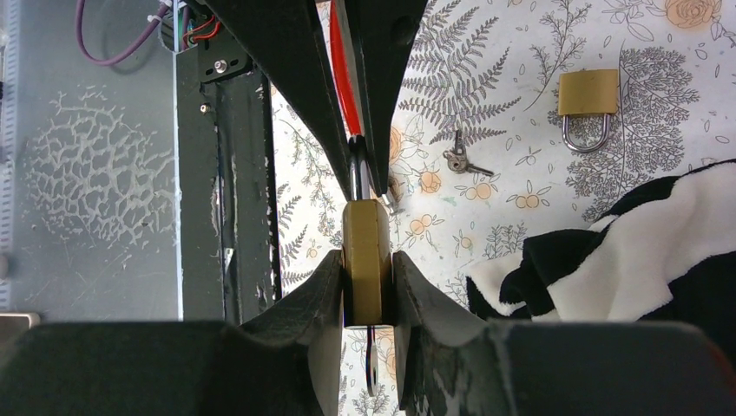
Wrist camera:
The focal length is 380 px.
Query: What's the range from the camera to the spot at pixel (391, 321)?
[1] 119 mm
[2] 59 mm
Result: [1] 119 mm
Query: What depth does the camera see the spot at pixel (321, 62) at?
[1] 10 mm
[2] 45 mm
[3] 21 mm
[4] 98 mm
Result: [4] 98 mm
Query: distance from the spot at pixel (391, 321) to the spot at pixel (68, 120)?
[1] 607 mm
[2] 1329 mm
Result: [1] 607 mm
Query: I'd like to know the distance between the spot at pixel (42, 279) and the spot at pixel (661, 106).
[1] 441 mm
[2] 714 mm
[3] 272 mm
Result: [2] 714 mm
